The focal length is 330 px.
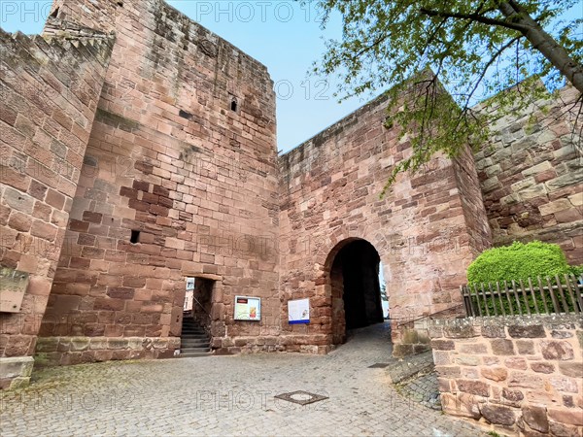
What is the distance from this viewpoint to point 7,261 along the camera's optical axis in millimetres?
4277

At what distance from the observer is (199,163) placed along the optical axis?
899cm

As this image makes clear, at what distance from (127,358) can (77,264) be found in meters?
2.09

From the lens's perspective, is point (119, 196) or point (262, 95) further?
point (262, 95)

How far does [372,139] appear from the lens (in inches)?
336

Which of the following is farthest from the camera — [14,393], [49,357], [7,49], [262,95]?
[262,95]

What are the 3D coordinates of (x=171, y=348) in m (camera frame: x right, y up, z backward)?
(-2.56, -2.77, -7.03)

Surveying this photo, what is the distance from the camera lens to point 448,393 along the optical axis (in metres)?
3.60

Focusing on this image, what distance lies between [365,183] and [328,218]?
1.37 metres

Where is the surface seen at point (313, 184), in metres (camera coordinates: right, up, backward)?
(0.64, 0.98, -9.66)

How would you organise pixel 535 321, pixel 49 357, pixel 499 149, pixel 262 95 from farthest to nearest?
pixel 262 95 > pixel 499 149 > pixel 49 357 > pixel 535 321

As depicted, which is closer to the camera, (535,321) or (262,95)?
(535,321)

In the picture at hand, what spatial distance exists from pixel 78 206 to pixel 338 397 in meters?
6.09

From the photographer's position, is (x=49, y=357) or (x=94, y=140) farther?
(x=94, y=140)

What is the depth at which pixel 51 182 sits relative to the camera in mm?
5000

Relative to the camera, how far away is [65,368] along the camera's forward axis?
5.46 m

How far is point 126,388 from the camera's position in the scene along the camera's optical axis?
4367 mm

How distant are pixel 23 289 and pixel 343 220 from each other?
6.45 m

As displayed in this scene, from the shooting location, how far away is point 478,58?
5.71 meters

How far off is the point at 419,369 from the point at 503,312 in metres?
1.85

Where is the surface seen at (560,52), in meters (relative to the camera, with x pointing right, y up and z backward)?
(3.49, 2.15, -4.27)

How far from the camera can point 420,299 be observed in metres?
6.52

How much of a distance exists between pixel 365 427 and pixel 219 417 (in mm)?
1490
